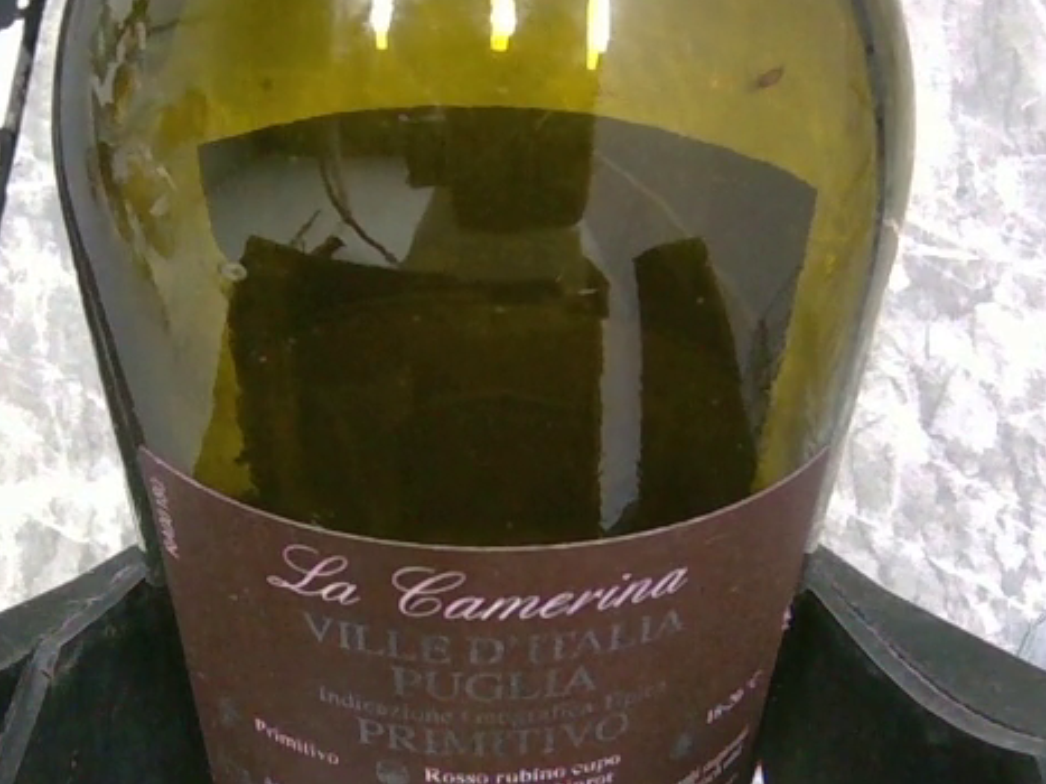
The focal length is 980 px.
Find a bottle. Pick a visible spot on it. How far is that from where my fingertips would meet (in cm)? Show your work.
Where the fingertips would meet: at (488, 534), depth ≈ 14.9 cm
Bottle: at (484, 119), depth ≈ 6.3 cm
Ahead = object depth - fingertip depth = 6.3 - 14.9 = -8.6 cm
Right of the fingertips ≈ 0.3 cm
Down from the fingertips ≈ -3.8 cm
Total distance = √(ahead² + right² + down²) = √((-8.6)² + 0.3² + (-3.8)²) = 9.4 cm
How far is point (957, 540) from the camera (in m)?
0.260
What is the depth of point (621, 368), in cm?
6.8
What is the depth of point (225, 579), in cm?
7.8
